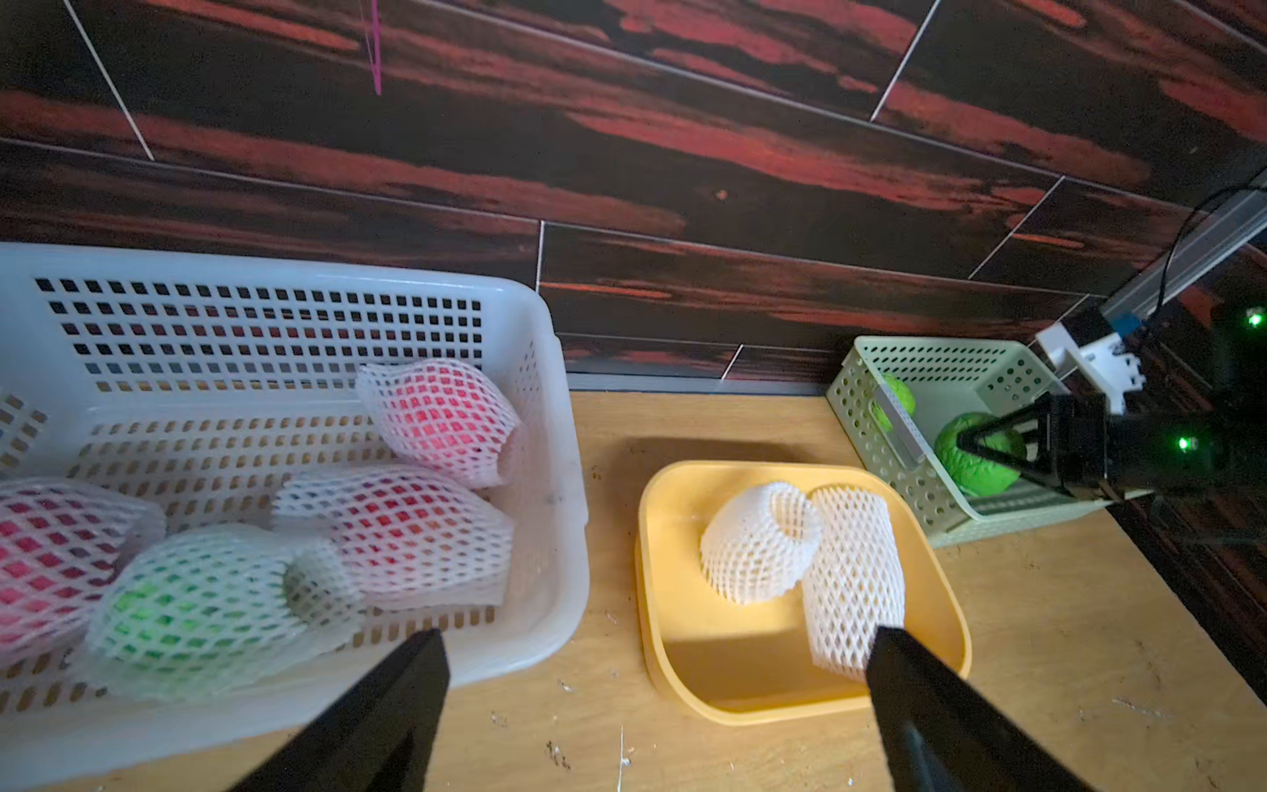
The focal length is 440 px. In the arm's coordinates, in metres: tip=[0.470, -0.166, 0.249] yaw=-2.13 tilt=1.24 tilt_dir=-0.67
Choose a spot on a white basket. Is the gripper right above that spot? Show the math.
White basket: at (178, 364)
Spot straight below the gripper: (535, 774)
Offset right in the picture ≈ -0.286 m
Offset up in the picture ≈ 0.202 m
Picture right, in the arm's axes = (cos(yaw), sin(yaw)) = (cos(-2.13), sin(-2.13)) = (-0.531, -0.848)
Picture up, in the arm's axes = (-sin(yaw), cos(yaw)) = (0.848, -0.531)
Move = offset right · picture right + offset up · picture up = -0.286 · (-0.531, -0.848) + 0.202 · (0.848, -0.531) = (0.323, 0.135) m
Target = tip + move = (0.470, -0.166) + (0.323, 0.135) = (0.793, -0.031) m
Distance to move = √(0.323² + 0.135²) = 0.350 m
Lined up (within 0.02 m)? 0.350 ≥ 0.02, so no
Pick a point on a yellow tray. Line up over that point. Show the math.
Yellow tray: at (728, 655)
Spot straight below the gripper: (535, 774)
Offset right in the picture ≈ 0.127 m
Offset up in the picture ≈ 0.067 m
Picture right, in the arm's axes = (cos(yaw), sin(yaw)) = (cos(-2.13), sin(-2.13)) = (-0.531, -0.848)
Picture up, in the arm's axes = (-sin(yaw), cos(yaw)) = (0.848, -0.531)
Move = offset right · picture right + offset up · picture up = 0.127 · (-0.531, -0.848) + 0.067 · (0.848, -0.531) = (-0.011, -0.143) m
Target = tip + move = (0.470, -0.166) + (-0.011, -0.143) = (0.459, -0.309) m
Distance to move = √((-0.011)² + (-0.143)²) = 0.143 m
Lined up before the move (within 0.02 m)? 0.143 ≥ 0.02, so no
